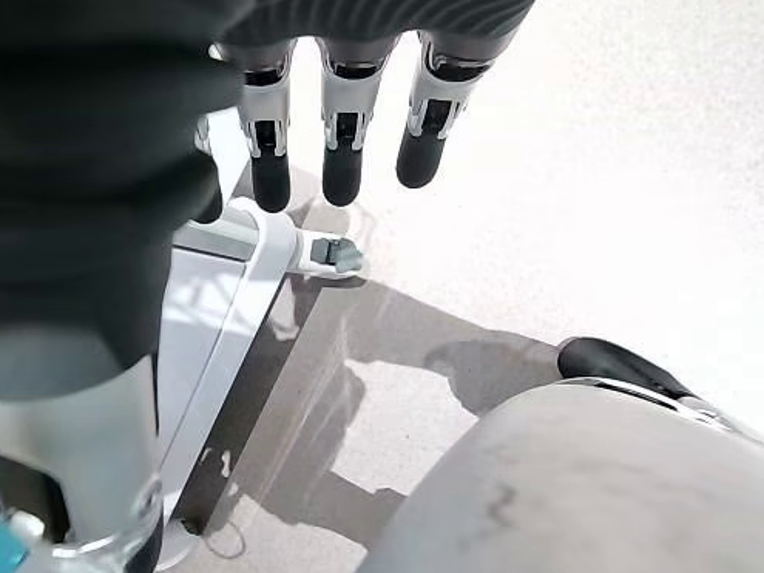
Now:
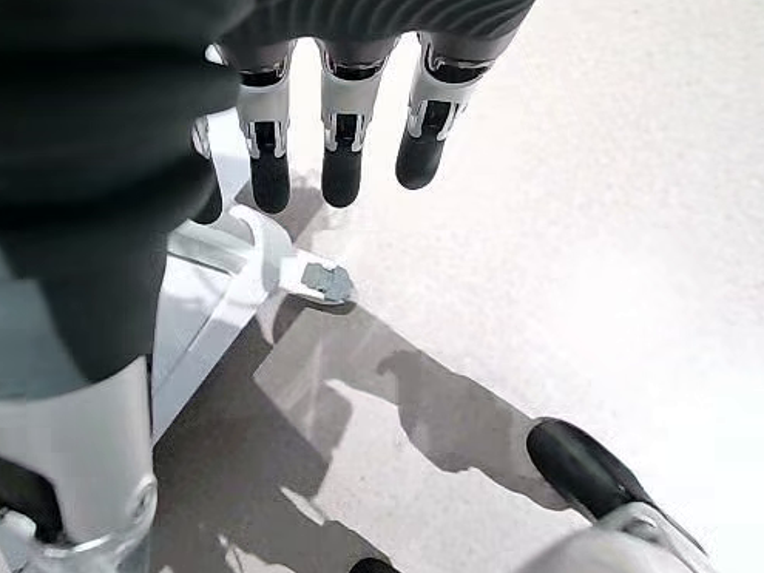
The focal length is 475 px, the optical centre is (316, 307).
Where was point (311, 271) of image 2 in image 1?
[317, 247]
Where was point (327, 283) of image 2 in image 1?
[336, 255]
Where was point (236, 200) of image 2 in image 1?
[237, 191]
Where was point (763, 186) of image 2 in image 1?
[739, 71]
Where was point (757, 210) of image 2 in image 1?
[738, 96]
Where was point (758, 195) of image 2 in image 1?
[737, 81]
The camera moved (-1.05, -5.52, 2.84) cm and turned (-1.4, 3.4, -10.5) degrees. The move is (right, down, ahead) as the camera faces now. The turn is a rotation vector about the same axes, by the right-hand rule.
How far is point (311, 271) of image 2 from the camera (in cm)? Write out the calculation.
In image 1: (317, 247)
Lens distortion: small
Corrected for the turn = (317, 247) rotated by (1.4, -3.4, 10.5) degrees = (301, 234)
Shift in y = 234 - 271 = -37 px
Pixels from centre = 234 - 307 = -73 px
Depth = (focal length × move down - pixels from centre × move ahead) / shift = (475 × (-5.52) - (-73) × 2.84) / (-37) = (-2622 - (-207.32)) / (-37) = -2414.68 / (-37) = 65.3 cm
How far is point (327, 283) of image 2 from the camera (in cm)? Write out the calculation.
In image 1: (336, 255)
Lens distortion: small
Corrected for the turn = (336, 255) rotated by (1.4, -3.4, 10.5) degrees = (318, 245)
Shift in y = 245 - 283 = -38 px
Pixels from centre = 245 - 307 = -62 px
Depth = (focal length × move down - pixels from centre × move ahead) / shift = (475 × (-5.52) - (-62) × 2.84) / (-38) = (-2622 - (-176.08)) / (-38) = -2445.92 / (-38) = 64.4 cm
